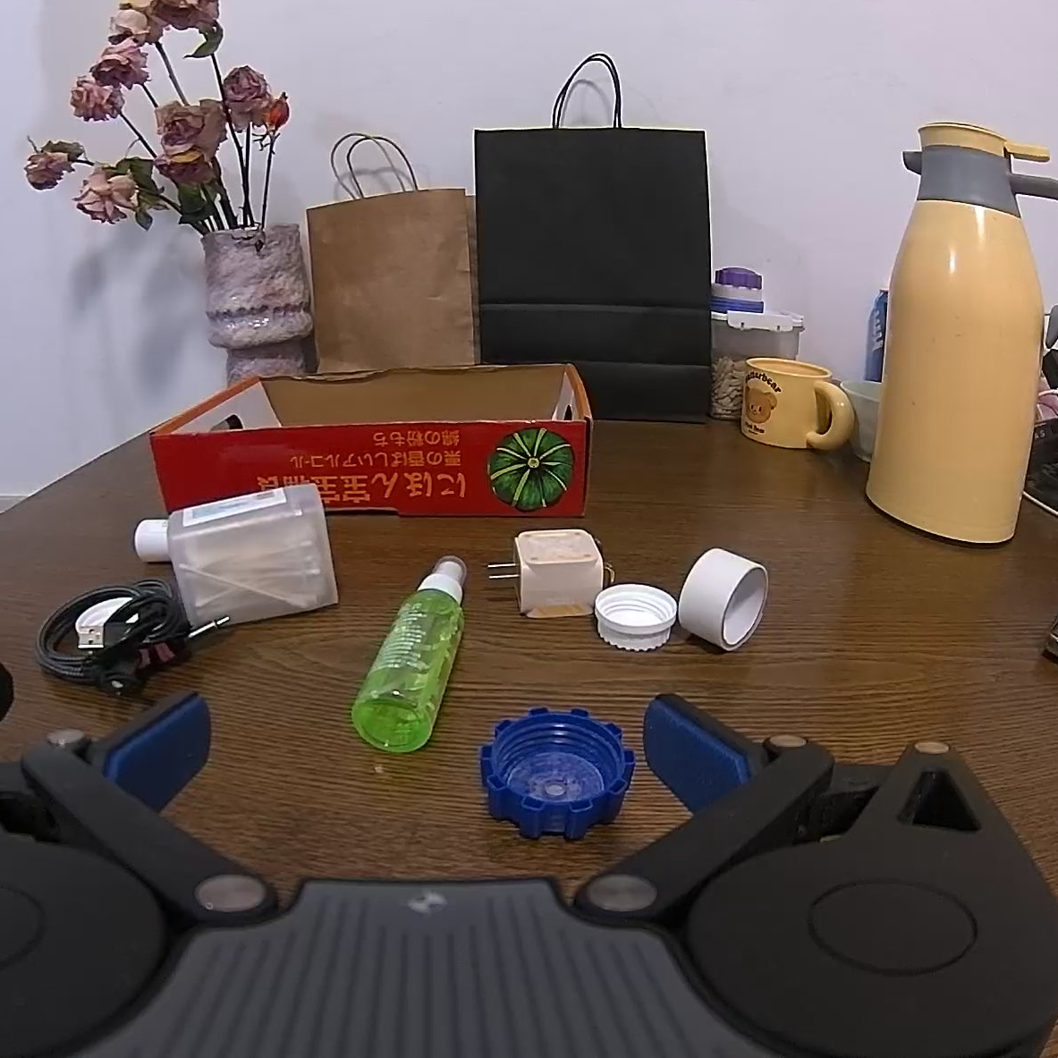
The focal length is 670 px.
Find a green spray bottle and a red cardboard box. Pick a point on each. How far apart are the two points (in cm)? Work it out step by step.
Green spray bottle: pixel (400, 697), depth ~ 24.6 cm
Red cardboard box: pixel (419, 442), depth ~ 45.0 cm
Gap across the image ~ 12.6 cm
Depth gap = 45.0 - 24.6 = 20.4 cm
Straight-line distance = sqrt(gap across the image**2 + depth gap**2) = sqrt(12.6**2 + 20.4**2) = 24.0 cm
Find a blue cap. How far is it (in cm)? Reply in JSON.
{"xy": [554, 769], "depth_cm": 22.4}
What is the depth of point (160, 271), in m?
0.869
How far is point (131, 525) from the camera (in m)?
0.502
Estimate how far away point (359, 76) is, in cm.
69.7
